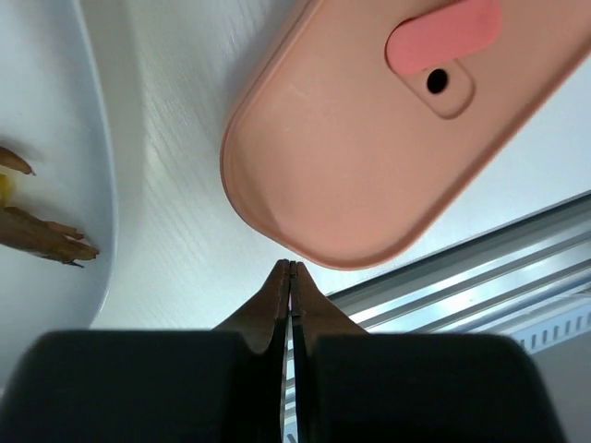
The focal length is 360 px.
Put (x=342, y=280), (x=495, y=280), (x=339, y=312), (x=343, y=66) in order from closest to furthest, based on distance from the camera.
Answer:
(x=339, y=312) → (x=343, y=66) → (x=342, y=280) → (x=495, y=280)

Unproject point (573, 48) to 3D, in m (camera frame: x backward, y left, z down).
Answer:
(-0.152, -0.118, -0.075)

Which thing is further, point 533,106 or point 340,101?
point 533,106

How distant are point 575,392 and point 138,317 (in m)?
0.440

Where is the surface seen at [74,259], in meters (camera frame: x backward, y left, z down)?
(-0.164, 0.102, 0.016)

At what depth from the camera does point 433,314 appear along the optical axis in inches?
10.74

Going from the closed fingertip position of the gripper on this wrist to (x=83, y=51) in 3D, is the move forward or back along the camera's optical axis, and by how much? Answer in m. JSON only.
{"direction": "back", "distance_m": 0.023}

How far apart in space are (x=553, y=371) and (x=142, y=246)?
0.388 metres

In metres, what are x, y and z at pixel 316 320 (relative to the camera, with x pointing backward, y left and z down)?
(-0.085, -0.005, 0.023)

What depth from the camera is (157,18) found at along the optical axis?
0.153 meters

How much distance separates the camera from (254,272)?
22.1cm

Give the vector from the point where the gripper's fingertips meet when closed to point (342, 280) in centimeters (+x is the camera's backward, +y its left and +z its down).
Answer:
(-9.2, -3.2, 1.8)

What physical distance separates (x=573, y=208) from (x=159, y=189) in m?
0.285

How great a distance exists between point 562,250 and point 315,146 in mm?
241

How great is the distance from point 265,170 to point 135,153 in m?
0.074

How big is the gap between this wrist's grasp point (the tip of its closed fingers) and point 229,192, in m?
0.041

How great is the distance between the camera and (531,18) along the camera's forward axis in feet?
0.462

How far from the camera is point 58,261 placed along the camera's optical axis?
0.164 meters

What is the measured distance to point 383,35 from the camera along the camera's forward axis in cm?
13.0

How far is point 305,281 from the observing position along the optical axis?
0.119 meters

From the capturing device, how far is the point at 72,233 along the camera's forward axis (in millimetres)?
165

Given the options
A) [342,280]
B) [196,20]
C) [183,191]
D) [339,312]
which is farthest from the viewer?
[342,280]

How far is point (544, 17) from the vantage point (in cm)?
14.1

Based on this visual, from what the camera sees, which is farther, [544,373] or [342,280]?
[544,373]

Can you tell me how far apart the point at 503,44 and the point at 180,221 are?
0.172 metres

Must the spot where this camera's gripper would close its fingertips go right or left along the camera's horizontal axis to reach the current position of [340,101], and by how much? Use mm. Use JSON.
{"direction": "right", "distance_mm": 19}
